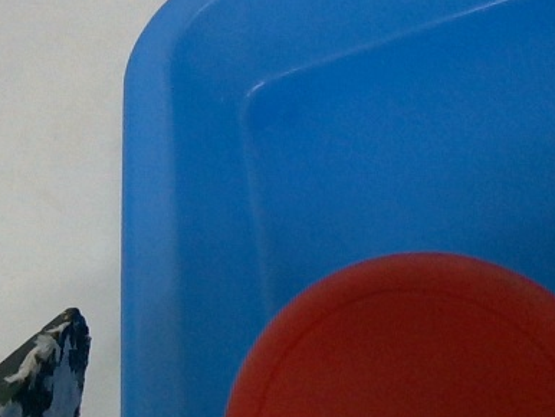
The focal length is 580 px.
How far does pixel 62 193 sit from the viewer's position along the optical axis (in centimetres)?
18.9

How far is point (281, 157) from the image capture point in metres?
0.165

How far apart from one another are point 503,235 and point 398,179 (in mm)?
30

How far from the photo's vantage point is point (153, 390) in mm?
111

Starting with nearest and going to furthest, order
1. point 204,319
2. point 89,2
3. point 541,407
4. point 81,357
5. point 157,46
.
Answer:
point 541,407, point 81,357, point 204,319, point 157,46, point 89,2

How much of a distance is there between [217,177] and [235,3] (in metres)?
0.051

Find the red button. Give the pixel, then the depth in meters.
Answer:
(446, 400), 0.061 meters

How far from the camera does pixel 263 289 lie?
0.478ft

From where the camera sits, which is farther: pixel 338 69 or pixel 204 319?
pixel 338 69

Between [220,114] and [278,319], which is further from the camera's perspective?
[220,114]

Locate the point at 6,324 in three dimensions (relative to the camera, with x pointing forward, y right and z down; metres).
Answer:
(0.171, -0.080, 0.034)

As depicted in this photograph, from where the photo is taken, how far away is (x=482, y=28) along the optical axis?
164 millimetres

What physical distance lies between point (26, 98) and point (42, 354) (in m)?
0.160

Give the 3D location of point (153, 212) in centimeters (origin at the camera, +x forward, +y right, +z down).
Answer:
(13.1, -2.8, 0.1)

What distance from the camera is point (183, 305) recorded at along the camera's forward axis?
12.0cm

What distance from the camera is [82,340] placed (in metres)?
0.100

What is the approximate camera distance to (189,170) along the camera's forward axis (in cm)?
14.3

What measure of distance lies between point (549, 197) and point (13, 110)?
0.614 ft
